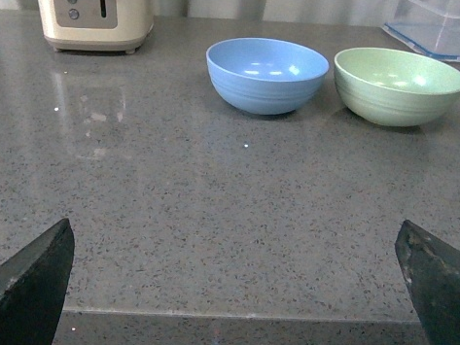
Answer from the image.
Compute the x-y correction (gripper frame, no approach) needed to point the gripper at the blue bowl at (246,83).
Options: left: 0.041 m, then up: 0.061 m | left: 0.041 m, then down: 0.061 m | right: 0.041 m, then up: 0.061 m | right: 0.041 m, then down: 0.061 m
right: 0.041 m, then down: 0.061 m

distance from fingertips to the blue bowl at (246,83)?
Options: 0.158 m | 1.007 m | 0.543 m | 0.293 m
0.293 m

